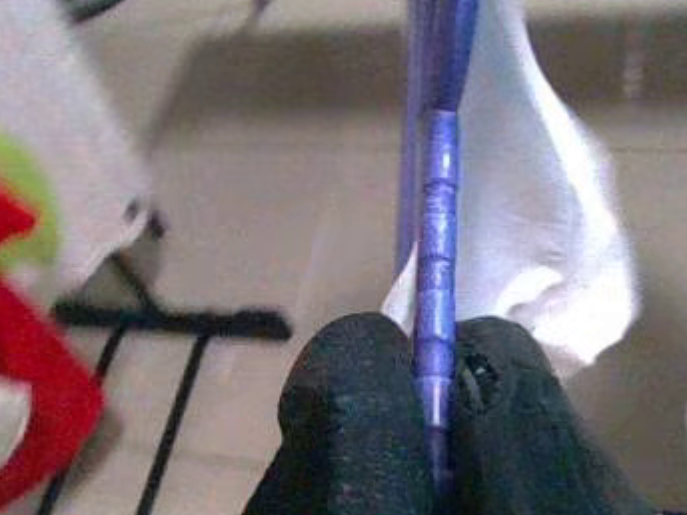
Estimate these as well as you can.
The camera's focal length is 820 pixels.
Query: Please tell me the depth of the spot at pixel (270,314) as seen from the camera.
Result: about 1119 millimeters
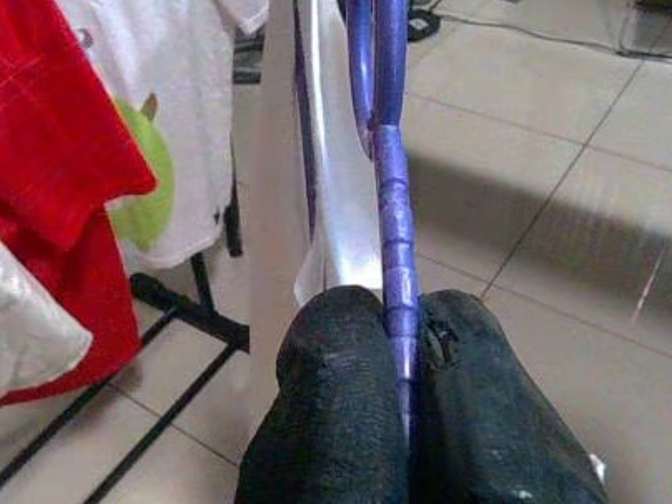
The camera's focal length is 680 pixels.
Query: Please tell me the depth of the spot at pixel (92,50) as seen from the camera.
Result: about 787 millimeters
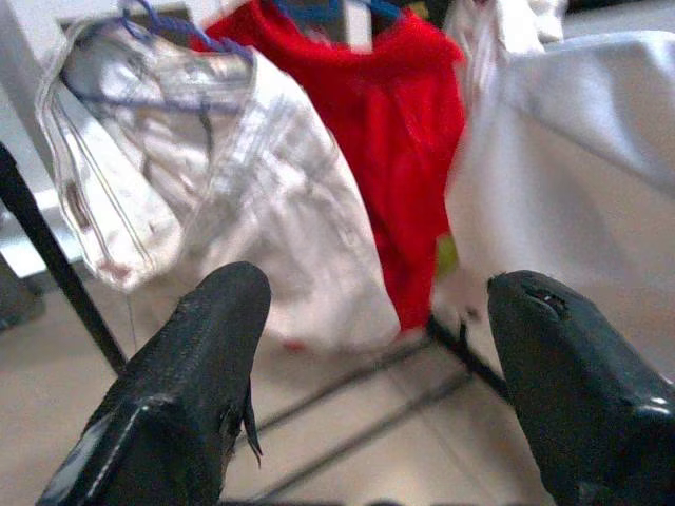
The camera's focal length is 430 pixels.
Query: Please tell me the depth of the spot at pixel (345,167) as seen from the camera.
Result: about 440 millimeters
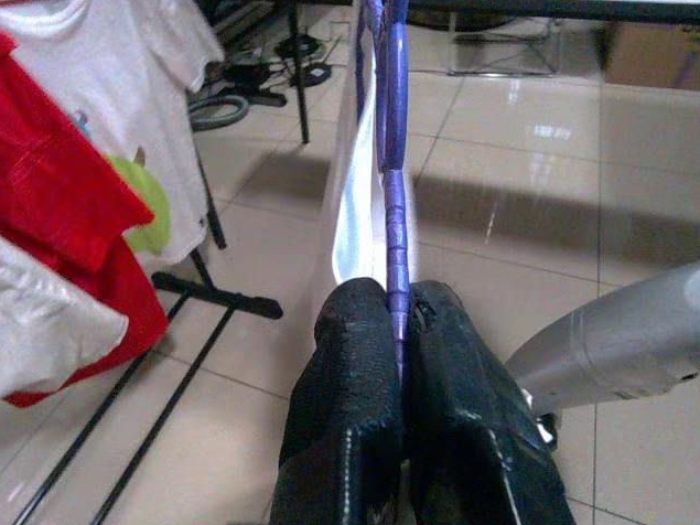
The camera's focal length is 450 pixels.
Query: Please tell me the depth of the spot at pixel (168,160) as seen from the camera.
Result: about 876 millimeters
